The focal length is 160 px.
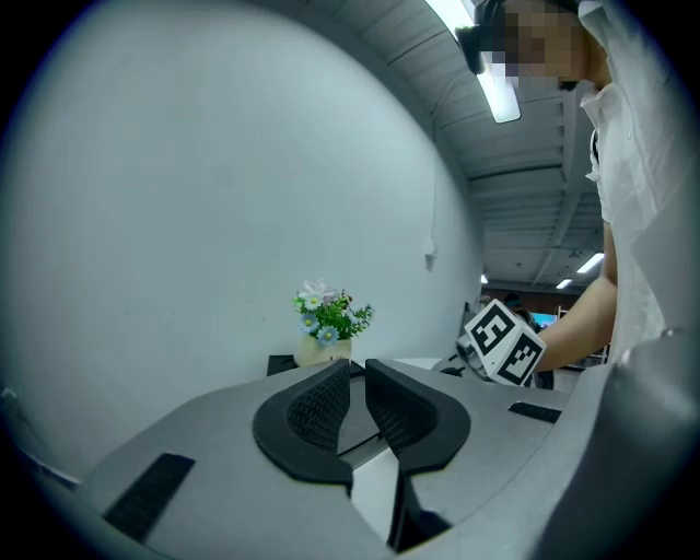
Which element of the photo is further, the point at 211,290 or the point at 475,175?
the point at 475,175

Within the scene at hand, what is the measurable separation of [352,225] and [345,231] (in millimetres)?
40

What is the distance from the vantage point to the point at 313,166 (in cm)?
42.3

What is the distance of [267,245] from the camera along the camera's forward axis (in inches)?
14.49

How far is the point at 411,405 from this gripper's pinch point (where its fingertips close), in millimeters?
51

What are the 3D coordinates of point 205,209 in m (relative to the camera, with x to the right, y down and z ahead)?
(-0.320, -0.153, 0.271)

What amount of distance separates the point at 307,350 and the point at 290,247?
0.255m

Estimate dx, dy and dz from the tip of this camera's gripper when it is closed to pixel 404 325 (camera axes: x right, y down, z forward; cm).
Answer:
(24.2, 16.9, 66.0)

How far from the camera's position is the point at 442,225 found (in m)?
1.010

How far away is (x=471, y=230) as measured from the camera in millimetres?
1567

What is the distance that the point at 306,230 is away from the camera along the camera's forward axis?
0.431 metres

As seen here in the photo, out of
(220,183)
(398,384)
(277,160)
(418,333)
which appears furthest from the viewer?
(418,333)

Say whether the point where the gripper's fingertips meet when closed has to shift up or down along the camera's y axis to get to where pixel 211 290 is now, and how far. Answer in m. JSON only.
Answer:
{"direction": "up", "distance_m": 0.031}

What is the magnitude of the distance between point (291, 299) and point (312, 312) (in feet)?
0.525

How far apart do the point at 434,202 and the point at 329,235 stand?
818mm

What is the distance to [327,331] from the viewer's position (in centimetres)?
26.2

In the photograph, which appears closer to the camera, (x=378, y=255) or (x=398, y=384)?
(x=398, y=384)

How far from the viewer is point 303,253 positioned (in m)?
0.429

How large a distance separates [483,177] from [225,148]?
7.724ft

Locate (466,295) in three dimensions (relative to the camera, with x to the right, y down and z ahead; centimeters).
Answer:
(118.5, 16.7, 152.3)

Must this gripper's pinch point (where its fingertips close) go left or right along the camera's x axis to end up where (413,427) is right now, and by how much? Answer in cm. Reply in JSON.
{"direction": "right", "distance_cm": 2.0}

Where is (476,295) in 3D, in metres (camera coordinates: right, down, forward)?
(1.644, 0.213, 1.897)

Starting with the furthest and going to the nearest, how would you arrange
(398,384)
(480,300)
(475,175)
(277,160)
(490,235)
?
(490,235) → (480,300) → (475,175) → (277,160) → (398,384)

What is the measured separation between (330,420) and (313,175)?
530 millimetres

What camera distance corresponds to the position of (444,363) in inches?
9.14

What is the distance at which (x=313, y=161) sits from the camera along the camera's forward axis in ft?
1.384

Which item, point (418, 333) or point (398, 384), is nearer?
point (398, 384)
